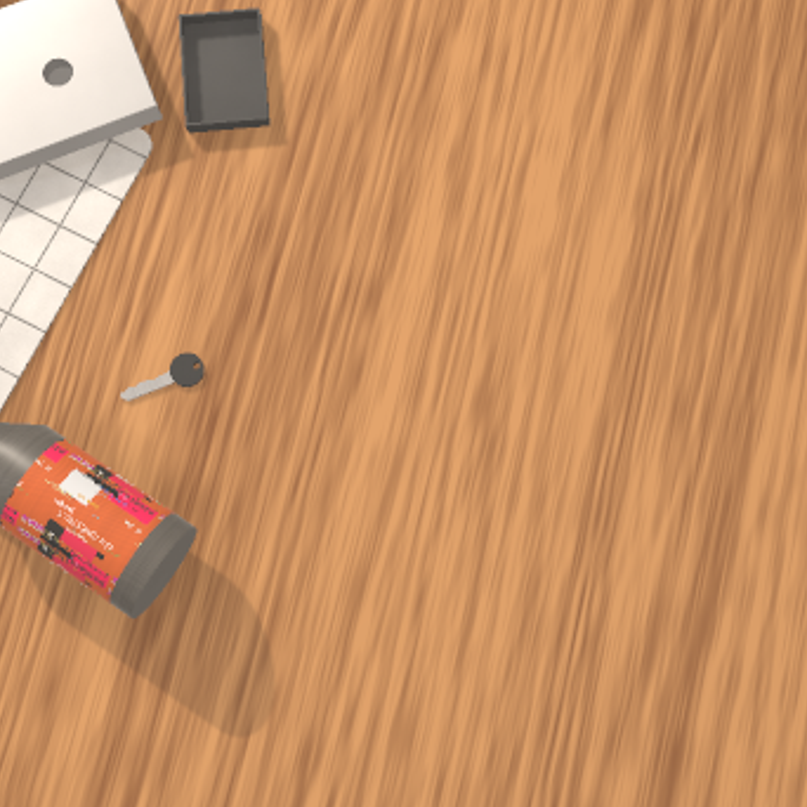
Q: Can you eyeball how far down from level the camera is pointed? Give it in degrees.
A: 80
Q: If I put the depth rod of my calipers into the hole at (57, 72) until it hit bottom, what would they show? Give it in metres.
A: 0.013
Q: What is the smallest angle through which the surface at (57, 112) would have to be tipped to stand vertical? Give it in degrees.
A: 90
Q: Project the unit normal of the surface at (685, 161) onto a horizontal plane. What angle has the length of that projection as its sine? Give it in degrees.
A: 0
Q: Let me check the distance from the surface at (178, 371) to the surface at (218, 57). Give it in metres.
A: 0.208
